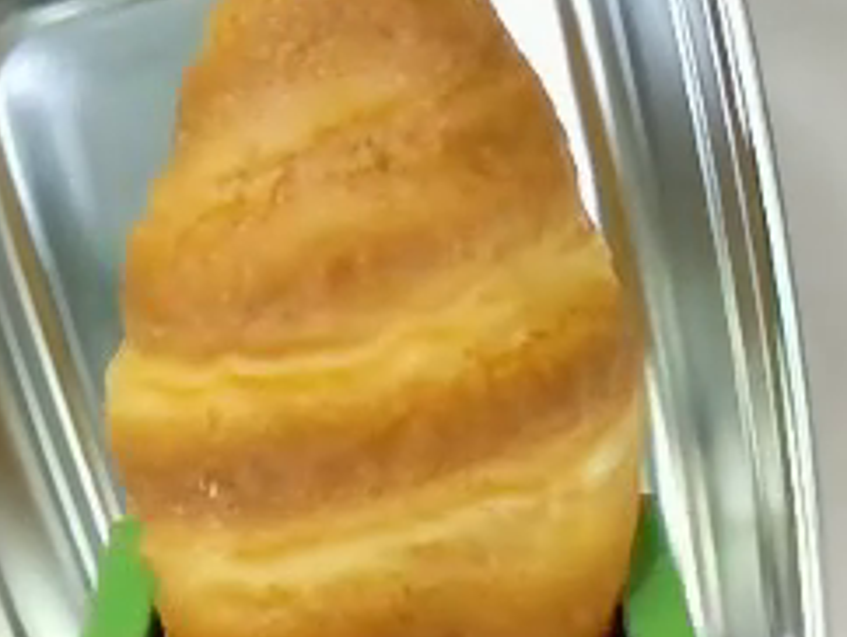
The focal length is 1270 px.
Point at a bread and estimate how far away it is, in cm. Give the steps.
Pixel: (376, 383)
Edges: (110, 436), (638, 463)
Span in pixels = √((638 - 110)² + (463 - 436)²) = 529 px
True span ≈ 5.1 cm
Distance from the camera = focal length × true span / span in pixels = 1270 × 5.1 / 529 = 12.2 cm
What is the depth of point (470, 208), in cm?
11.5
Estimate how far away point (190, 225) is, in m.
0.118
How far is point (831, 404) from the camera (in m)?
0.219
